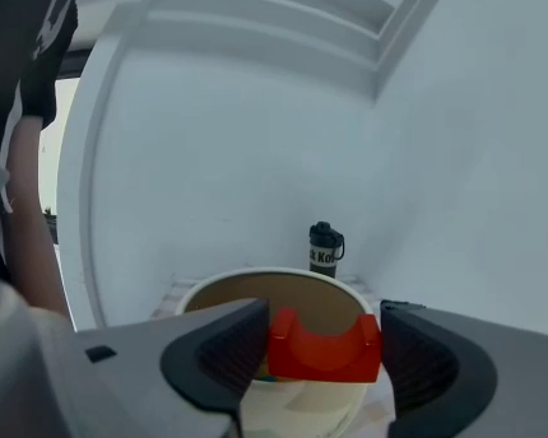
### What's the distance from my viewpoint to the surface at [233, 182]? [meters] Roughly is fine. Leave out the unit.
0.59

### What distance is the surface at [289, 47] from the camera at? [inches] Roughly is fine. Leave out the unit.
22

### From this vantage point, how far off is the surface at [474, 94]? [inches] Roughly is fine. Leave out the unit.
9

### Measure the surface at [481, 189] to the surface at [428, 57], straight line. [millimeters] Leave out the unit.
438

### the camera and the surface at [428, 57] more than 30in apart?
nope

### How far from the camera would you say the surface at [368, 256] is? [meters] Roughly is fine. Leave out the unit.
0.60

